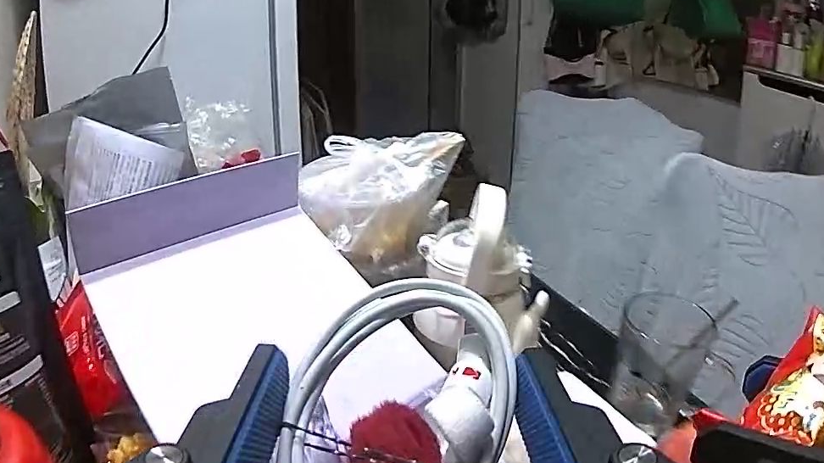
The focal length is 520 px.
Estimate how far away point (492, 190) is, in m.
0.41
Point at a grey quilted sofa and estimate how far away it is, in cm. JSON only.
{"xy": [778, 241], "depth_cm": 49.4}
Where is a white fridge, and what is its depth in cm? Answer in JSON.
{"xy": [194, 47], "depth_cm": 89.0}
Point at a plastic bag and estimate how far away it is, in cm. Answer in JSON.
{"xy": [380, 191], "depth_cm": 49.9}
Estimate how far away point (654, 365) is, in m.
0.37
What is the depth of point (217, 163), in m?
0.68
